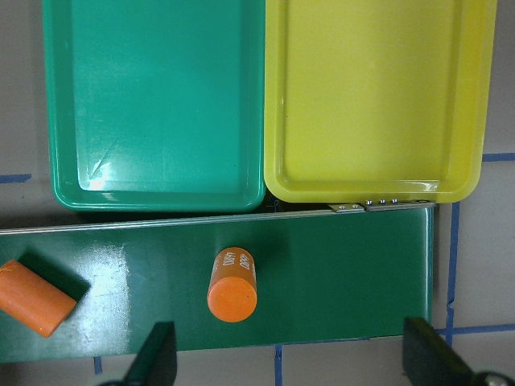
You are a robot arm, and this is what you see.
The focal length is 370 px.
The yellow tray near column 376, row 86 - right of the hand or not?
Yes
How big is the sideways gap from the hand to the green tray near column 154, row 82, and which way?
138 millimetres left
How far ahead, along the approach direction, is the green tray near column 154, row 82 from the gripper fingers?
~308 millimetres
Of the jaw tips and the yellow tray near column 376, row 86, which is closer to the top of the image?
The yellow tray near column 376, row 86
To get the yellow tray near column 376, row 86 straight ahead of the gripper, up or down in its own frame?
Up
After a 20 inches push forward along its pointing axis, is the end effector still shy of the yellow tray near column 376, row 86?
No
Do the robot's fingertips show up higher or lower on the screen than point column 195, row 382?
Higher
